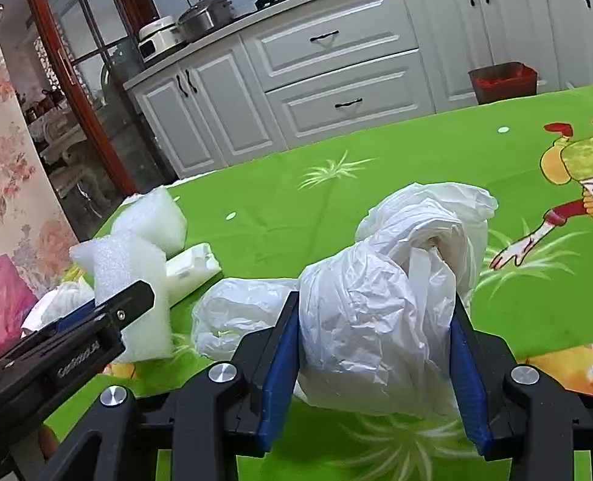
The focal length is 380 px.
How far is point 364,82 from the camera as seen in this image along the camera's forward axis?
1.512 metres

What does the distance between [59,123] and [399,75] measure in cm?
188.9

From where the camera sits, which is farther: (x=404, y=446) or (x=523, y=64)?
(x=523, y=64)

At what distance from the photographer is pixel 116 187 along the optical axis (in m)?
1.990

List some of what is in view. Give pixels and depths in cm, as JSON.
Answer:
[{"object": "small red bin", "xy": [504, 84], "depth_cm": 112.2}, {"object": "crumpled white plastic bag", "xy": [388, 296], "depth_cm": 9.6}]

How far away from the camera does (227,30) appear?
150.7 centimetres

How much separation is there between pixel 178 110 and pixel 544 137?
1.927 metres

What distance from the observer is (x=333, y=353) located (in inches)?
3.92

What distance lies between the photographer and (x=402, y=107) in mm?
1533

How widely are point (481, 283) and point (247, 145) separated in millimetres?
1830

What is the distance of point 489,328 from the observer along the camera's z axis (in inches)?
6.45

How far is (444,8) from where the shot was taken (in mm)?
1194

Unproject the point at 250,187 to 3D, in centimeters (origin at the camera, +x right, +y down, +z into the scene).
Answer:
(-5.1, -5.6, 40.6)

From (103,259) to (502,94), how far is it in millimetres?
1373

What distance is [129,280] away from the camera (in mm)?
229

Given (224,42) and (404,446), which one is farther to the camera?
(224,42)

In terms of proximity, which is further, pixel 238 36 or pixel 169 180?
pixel 169 180

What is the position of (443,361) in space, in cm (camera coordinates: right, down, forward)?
(3.9, 3.4, 9.5)
